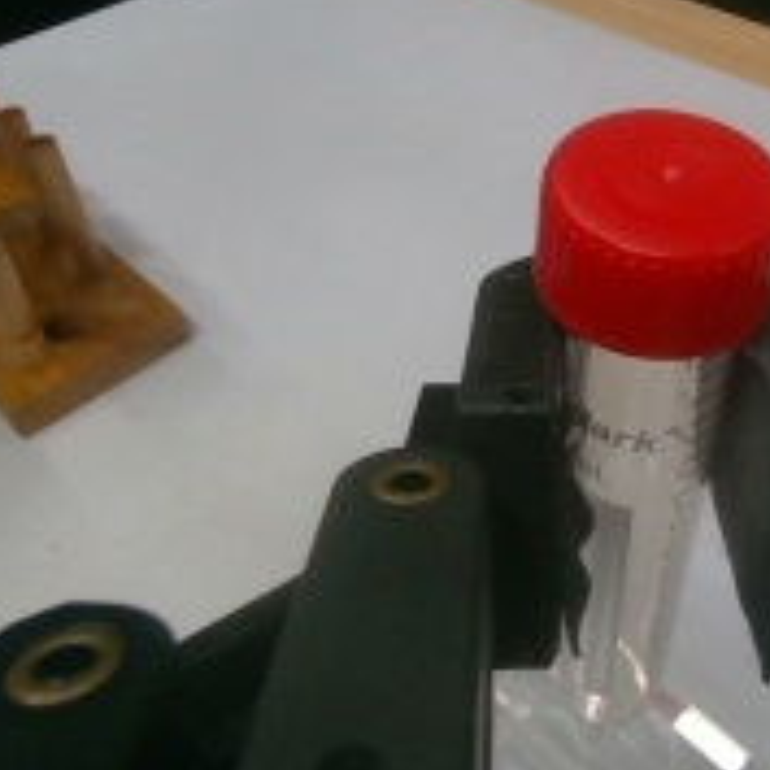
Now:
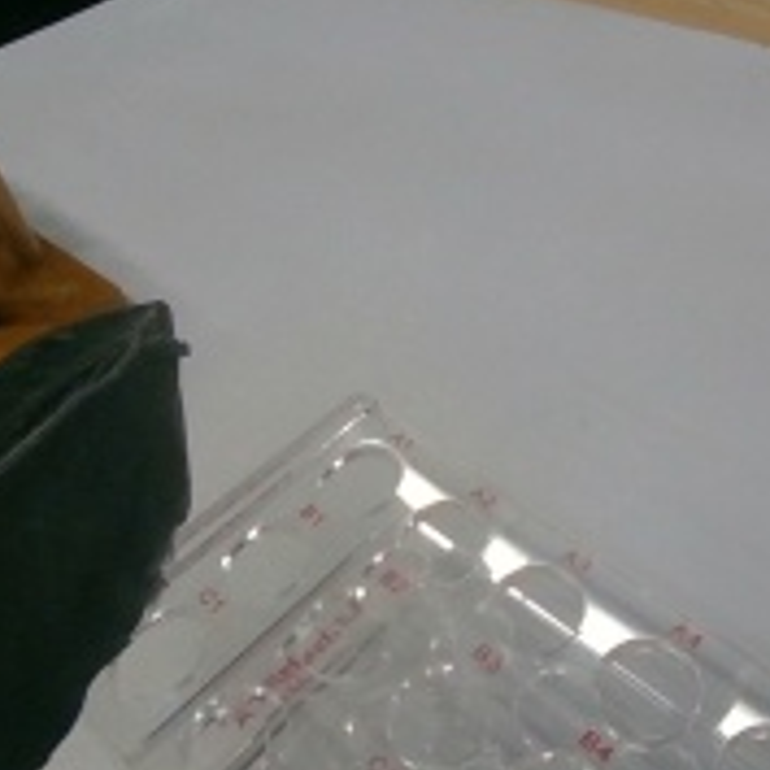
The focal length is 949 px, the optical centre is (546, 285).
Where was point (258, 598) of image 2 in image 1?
hidden
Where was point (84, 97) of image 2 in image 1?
[144, 90]
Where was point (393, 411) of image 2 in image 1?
hidden
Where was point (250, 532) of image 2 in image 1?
hidden
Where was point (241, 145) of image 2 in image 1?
[302, 162]
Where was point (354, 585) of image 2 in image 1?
hidden
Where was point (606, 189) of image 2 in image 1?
hidden
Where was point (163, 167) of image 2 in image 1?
[223, 177]
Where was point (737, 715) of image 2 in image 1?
out of view
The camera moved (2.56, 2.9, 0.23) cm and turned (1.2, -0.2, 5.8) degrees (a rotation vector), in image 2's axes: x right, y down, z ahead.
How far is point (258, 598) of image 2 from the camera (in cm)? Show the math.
Same point in image 1: hidden, so can't triangulate
Depth by eye ≈ 17.6 cm
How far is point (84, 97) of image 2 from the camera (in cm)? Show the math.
Same point in image 1: (144, 90)
Lens distortion: small
Without the rotation = (144, 90) rotated by (-1.2, 0.2, -5.8) degrees = (133, 152)
Parallax in y = 152 - 97 = 55 px
Pixels from centre = 152 - 285 = -133 px
Depth = (focal length * move down - pixels from centre * move ahead) / parallax = (949 * 2.9 - (-133) * 0.23) / 55 = (2752.1 - (-30.59)) / 55 = 2782.69 / 55 = 50.6 cm
